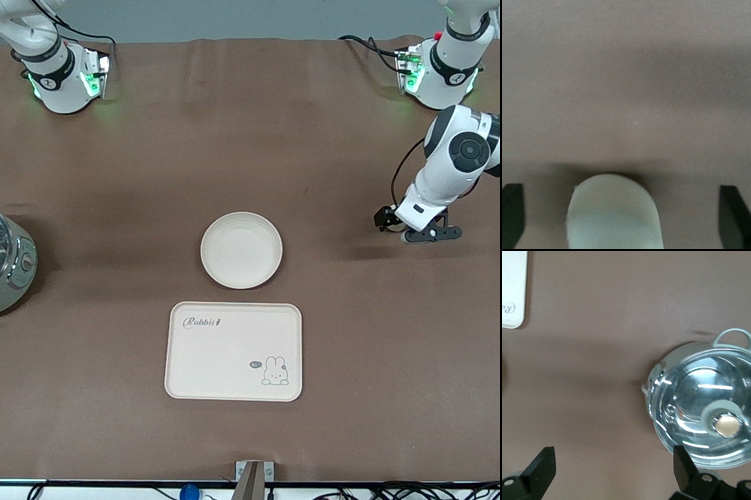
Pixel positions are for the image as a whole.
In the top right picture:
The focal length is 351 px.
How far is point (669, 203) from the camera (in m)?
0.19
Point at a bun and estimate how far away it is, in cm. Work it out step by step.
Location: (615, 229)
Endpoints: (566, 231), (661, 231)
Size in pixels = 661 - 566 = 95 px
Actual size ~ 4.6 cm
Distance from the camera = focal length * actual size / size in pixels = 351 * 4.6 / 95 = 17.0 cm
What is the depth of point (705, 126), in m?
0.18
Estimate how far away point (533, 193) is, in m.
0.18
